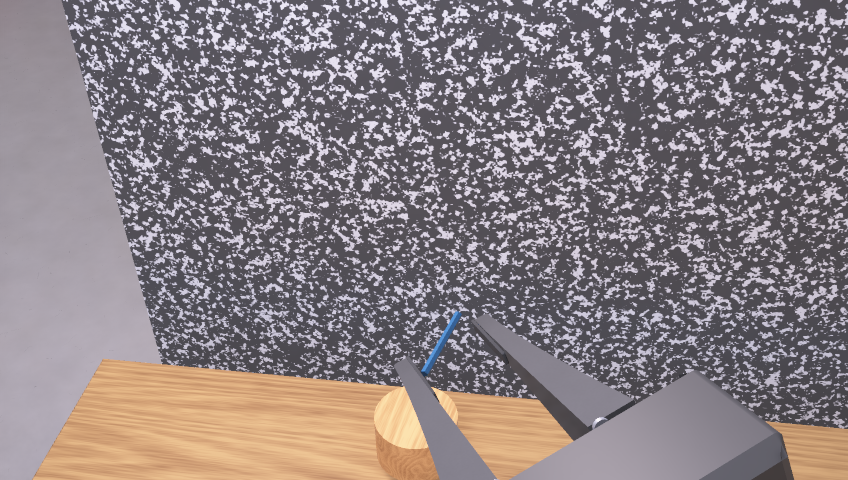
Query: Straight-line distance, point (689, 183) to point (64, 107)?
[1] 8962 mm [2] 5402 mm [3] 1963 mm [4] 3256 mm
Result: [3] 1963 mm
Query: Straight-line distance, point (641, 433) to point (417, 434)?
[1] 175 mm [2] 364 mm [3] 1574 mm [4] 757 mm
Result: [2] 364 mm
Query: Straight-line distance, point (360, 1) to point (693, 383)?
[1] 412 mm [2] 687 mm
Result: [1] 412 mm
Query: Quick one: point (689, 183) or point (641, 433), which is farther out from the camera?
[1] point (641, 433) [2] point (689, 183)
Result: [2] point (689, 183)
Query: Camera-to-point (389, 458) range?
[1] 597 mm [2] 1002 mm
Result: [1] 597 mm
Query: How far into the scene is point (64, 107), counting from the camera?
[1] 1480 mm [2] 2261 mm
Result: [2] 2261 mm
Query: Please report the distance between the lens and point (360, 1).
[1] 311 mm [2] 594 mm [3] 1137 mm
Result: [2] 594 mm
